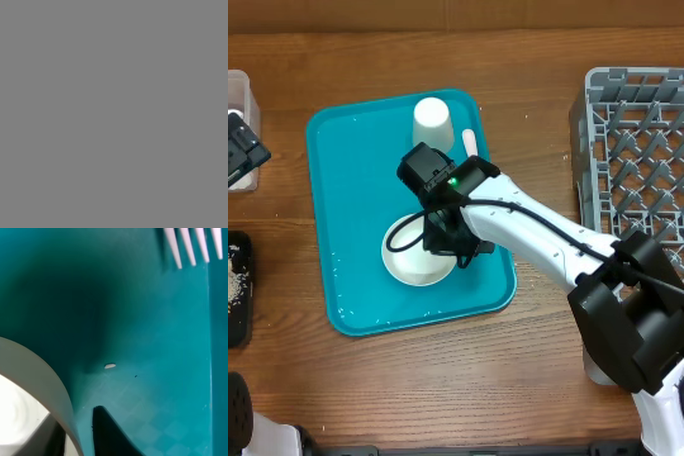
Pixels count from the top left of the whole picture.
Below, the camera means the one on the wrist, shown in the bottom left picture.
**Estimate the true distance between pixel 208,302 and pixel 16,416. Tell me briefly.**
Approximately 0.12 metres.

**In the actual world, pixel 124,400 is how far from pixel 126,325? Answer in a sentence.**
I'd say 0.05 metres.

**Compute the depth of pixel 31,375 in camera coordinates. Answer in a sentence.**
It's about 0.09 metres away.

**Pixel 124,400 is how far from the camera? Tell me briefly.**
0.12 metres, roughly.

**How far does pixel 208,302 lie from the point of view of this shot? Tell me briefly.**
Estimated at 0.11 metres.

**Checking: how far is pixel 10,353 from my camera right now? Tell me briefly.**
Roughly 0.09 metres from the viewpoint.

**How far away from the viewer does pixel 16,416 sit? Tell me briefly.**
Somewhere near 0.11 metres.

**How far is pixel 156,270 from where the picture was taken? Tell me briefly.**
Looks like 0.10 metres.

